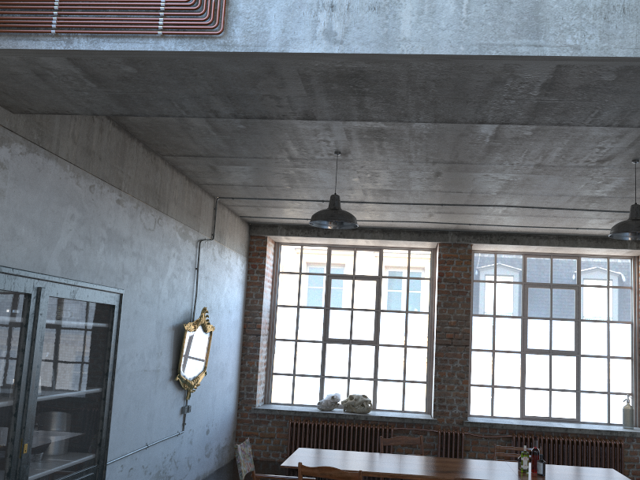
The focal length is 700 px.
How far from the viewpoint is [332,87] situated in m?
3.99

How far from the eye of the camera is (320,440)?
11.2 meters

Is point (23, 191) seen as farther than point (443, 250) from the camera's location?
No

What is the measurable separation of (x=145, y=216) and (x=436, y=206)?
4.08 m

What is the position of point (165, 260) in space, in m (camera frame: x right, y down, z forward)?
(-1.75, 0.23, 7.97)

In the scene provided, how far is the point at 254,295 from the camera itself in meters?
11.9

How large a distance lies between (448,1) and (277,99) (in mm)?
1238

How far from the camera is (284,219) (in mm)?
11378

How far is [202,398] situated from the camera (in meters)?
9.61

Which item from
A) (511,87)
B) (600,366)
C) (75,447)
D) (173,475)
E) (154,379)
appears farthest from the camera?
(600,366)

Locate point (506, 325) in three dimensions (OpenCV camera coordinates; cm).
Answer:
(324, 148, 1206)

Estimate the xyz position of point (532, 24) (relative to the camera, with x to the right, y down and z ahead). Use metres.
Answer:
(1.05, -1.07, 3.41)

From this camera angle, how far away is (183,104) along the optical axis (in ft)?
14.6

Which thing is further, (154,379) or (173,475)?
(173,475)

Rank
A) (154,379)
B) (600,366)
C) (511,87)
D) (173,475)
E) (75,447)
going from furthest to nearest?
(600,366) > (173,475) > (154,379) > (75,447) > (511,87)

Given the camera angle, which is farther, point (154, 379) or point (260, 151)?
point (154, 379)

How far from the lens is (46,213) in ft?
17.6

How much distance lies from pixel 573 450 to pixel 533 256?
130 inches

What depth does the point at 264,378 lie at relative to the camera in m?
12.2

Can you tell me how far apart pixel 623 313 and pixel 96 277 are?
9.14m

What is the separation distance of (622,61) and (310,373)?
9.67 m

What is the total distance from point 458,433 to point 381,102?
7985 millimetres

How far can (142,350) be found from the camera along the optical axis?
740 cm
